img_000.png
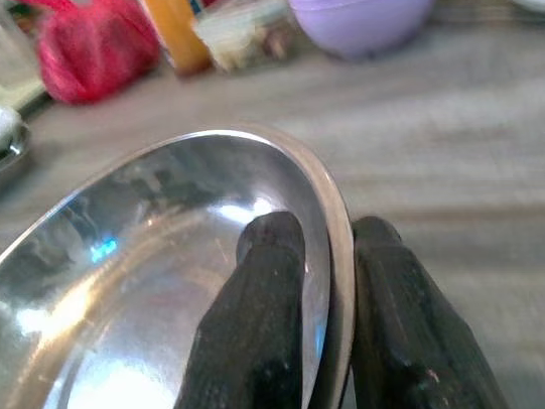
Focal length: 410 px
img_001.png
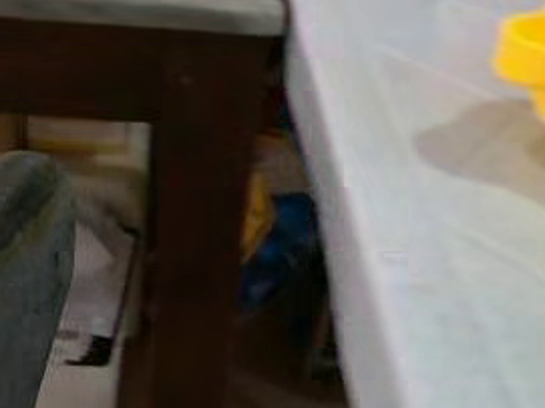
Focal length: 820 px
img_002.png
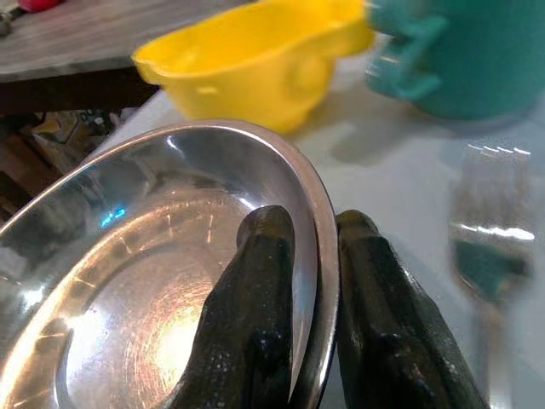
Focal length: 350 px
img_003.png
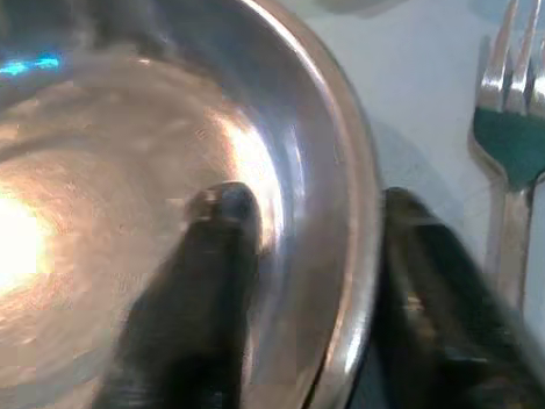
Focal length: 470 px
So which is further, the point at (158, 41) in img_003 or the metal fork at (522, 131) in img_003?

the point at (158, 41) in img_003

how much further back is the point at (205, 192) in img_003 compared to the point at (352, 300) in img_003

about 54 mm

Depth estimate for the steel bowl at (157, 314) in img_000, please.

about 163 mm

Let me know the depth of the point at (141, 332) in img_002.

about 133 mm

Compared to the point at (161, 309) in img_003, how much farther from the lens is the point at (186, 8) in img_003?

about 61 mm

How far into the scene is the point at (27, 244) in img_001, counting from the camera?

about 83 mm

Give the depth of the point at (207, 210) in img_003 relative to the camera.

about 87 mm

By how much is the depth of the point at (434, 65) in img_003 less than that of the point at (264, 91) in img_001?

365 mm

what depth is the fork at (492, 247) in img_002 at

about 125 mm

